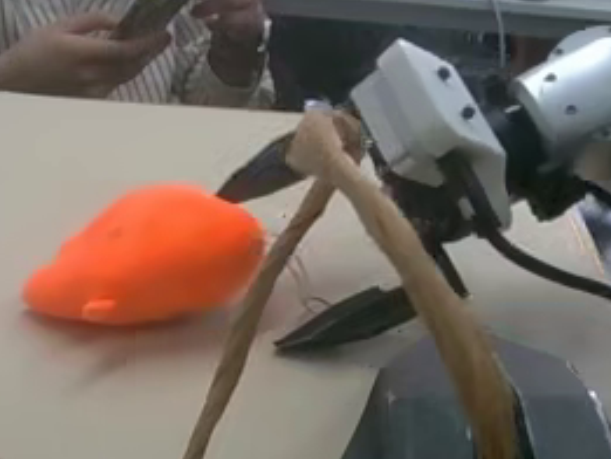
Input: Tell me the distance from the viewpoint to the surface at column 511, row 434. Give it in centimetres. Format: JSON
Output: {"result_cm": 7.0}
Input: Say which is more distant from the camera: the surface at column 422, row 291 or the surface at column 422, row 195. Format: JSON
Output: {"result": "surface at column 422, row 195"}
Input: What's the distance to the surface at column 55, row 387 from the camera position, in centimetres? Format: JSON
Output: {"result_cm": 41.4}
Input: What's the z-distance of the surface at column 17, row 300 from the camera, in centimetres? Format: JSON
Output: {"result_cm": 48.2}
